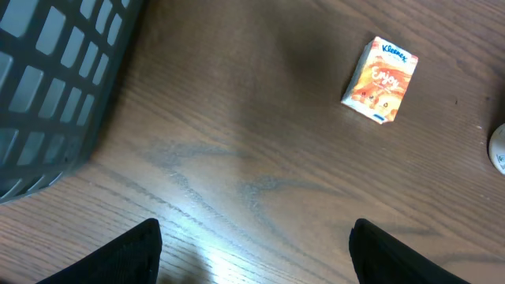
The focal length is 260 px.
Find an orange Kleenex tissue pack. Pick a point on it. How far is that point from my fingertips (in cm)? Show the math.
Where the fingertips would meet: at (251, 233), depth ≈ 9.5 cm
Orange Kleenex tissue pack: at (375, 91), depth ≈ 24.9 cm
Forward = object depth − fingertip depth = 24.9 − 9.5 = 15.4 cm
Right of the fingertips ≈ 12.0 cm
Down from the fingertips ≈ -8.4 cm
Distance = √(forward² + right² + down²) = √(15.4² + 12.0² + (-8.4)²) = 21.3 cm
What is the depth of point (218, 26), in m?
0.28
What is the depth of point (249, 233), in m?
0.26
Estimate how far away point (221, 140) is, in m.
0.27
